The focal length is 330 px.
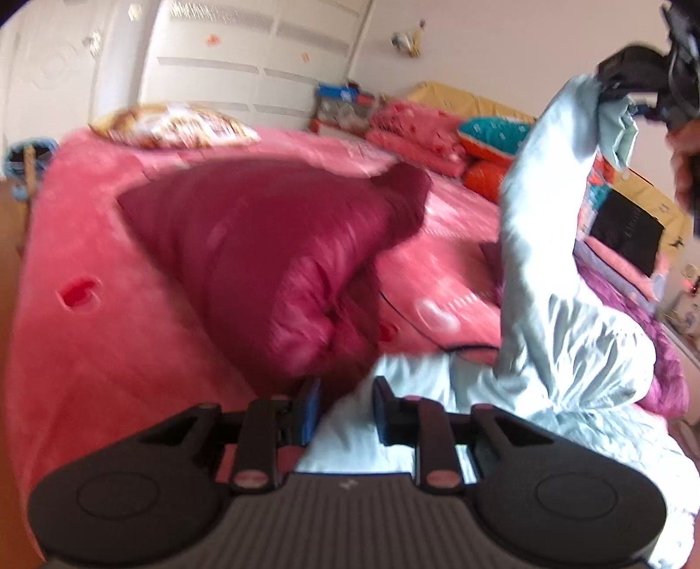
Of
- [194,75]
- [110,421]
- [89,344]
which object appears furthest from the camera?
[194,75]

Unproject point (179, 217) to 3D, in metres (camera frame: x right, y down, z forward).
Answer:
(-0.130, -0.068, 0.217)

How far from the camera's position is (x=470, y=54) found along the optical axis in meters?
1.522

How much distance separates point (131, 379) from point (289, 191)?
6.44 inches

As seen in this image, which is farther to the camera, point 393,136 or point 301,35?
point 301,35

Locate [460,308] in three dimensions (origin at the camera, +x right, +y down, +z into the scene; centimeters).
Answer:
(14.5, 0.2, 41.0)

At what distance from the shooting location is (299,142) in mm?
1085

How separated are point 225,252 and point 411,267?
1.048 feet

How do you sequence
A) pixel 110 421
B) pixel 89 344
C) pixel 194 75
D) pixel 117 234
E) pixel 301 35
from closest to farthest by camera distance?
pixel 110 421 < pixel 89 344 < pixel 117 234 < pixel 194 75 < pixel 301 35

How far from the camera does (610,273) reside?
39.58 inches

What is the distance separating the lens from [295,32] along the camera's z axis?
170.0cm

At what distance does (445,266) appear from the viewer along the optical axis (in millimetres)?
499

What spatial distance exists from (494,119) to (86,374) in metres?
1.575

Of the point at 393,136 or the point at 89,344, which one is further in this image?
the point at 393,136

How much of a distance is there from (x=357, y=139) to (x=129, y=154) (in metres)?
1.538

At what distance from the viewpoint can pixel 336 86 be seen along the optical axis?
6.688ft

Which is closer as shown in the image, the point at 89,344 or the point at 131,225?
the point at 89,344

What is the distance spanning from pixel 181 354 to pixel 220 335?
0.056m

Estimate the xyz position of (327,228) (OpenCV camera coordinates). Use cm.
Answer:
(-1.3, -4.5, 18.1)

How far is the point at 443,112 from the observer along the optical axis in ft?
4.580

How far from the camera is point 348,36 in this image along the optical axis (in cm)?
195.8

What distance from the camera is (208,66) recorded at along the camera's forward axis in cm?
150.8

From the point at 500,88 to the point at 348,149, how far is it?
113.7 cm
